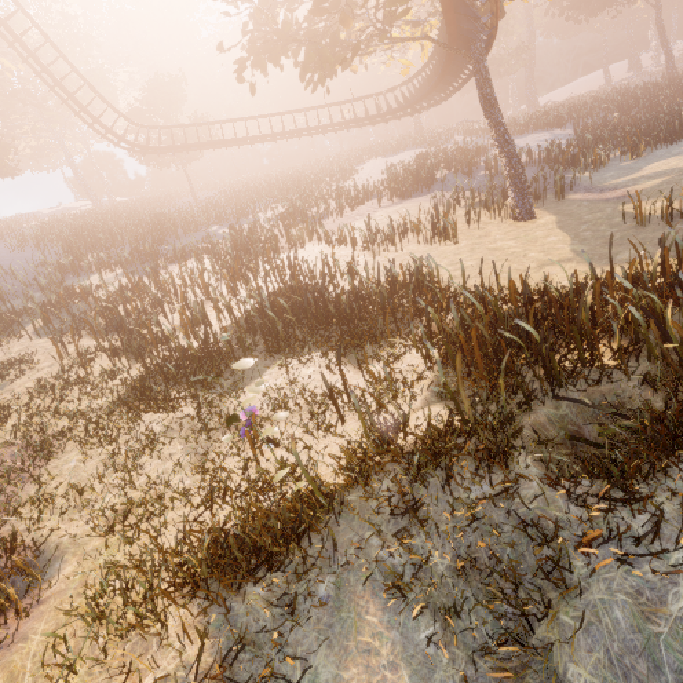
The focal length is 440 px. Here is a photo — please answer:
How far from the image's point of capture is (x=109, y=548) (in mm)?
6540

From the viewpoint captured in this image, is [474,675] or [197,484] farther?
[197,484]

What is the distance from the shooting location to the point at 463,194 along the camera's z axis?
67.4 feet

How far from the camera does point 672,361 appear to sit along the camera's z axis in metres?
6.18

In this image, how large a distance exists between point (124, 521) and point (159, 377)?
5.08 m

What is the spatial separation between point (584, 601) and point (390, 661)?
6.48 feet

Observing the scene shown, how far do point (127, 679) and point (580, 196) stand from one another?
64.4 ft

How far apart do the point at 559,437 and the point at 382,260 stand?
409 inches

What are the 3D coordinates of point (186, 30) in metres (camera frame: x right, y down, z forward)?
(-21.06, -42.38, 57.23)

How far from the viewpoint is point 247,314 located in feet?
43.2

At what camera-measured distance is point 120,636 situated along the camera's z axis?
514 cm

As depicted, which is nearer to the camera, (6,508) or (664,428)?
(664,428)

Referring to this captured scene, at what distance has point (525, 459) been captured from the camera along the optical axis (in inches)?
201

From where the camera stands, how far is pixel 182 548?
20.0 ft

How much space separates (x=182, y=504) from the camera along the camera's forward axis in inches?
289

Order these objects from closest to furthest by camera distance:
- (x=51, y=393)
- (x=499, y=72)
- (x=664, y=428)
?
(x=664, y=428), (x=51, y=393), (x=499, y=72)

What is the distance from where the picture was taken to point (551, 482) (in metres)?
4.94

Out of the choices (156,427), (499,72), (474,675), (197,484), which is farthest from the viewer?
(499,72)

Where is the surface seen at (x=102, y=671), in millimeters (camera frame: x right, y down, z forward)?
(-2531, 3472, 4872)

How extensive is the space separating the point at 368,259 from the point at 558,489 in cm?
1234

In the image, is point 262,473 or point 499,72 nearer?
point 262,473

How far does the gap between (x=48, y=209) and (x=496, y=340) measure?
7775 centimetres

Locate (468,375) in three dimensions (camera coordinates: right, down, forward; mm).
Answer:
(2379, 600, 8303)
